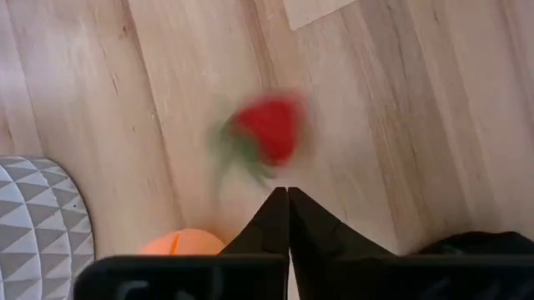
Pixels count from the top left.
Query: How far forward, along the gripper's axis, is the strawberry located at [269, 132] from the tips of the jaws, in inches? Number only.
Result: 1.3
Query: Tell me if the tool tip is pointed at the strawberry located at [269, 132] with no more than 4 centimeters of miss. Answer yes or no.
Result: yes
